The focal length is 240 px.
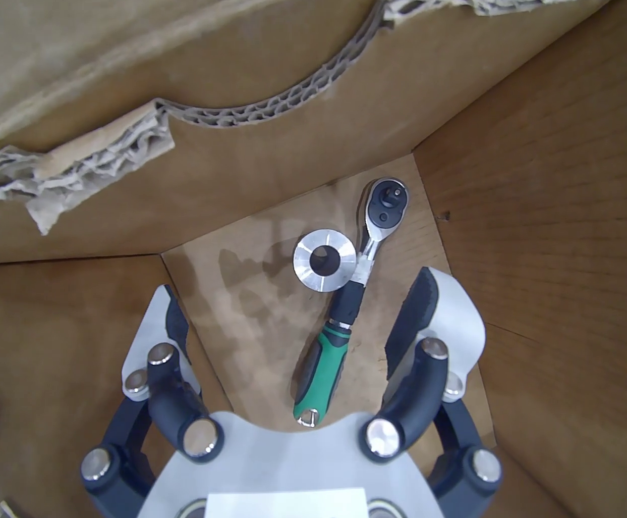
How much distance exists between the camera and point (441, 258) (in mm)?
242

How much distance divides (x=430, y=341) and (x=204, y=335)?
0.206 m

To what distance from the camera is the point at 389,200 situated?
21.2 centimetres

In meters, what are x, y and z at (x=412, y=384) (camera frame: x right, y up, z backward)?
(0.028, -0.037, -0.071)

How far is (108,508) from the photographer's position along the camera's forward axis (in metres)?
0.055

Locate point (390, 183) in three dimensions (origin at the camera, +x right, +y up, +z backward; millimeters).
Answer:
(65, 63, -212)

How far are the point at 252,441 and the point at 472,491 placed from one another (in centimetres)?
6.2

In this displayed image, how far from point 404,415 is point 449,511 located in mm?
28

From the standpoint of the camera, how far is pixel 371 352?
234 millimetres

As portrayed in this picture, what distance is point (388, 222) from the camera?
0.213 metres

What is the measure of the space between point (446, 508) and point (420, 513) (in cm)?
1.4

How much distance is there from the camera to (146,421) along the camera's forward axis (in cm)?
7.4

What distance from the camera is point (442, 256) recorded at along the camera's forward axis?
9.51 inches

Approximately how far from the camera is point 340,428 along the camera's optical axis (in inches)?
2.49

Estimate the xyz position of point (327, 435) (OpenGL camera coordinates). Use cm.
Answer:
(0.3, -4.6, -6.2)

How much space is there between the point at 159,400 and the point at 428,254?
0.236 m

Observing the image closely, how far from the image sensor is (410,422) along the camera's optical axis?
6.4 centimetres

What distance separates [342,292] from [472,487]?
152 millimetres
